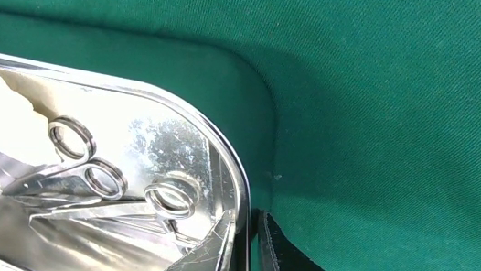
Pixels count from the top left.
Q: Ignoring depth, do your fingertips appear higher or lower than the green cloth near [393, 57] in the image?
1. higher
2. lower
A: 2
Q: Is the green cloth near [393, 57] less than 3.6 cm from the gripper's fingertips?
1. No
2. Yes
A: 1
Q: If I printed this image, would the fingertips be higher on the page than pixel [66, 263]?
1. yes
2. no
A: 1
